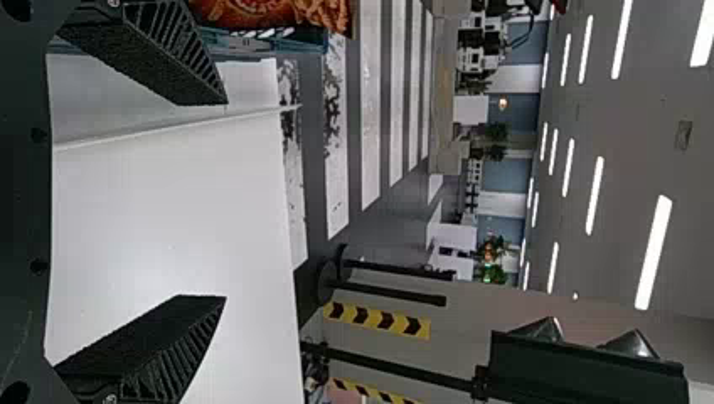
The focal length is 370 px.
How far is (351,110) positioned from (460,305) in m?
1.74

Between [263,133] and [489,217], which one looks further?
[489,217]

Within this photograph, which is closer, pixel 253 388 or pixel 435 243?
pixel 253 388

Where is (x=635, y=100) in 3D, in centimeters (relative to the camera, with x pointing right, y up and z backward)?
(342.0, 123.4, -444.3)

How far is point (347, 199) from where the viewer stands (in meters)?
3.03

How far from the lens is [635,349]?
5.159 ft

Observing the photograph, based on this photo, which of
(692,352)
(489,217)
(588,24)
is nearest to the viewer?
(692,352)

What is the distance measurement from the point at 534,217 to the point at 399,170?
9.21m

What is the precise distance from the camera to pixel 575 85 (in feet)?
26.03

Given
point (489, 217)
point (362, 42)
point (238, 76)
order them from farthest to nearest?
point (489, 217) → point (362, 42) → point (238, 76)

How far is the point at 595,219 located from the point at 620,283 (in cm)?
151.6

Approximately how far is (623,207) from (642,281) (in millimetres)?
1177

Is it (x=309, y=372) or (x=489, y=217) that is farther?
(x=489, y=217)

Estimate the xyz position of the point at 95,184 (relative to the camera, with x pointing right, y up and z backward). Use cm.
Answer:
(-25.3, 1.6, -35.0)

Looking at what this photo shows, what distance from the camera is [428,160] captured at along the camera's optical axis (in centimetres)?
659.2

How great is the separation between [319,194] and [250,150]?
1.96 meters

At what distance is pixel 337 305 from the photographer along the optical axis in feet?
8.94

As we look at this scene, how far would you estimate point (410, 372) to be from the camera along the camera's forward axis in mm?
1678

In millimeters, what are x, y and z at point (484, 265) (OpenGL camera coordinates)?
(3691, -1889, -10610)

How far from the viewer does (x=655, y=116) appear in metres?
3.83

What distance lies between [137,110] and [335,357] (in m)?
1.68

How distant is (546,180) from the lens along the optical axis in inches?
412.29

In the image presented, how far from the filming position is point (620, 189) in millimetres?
4649
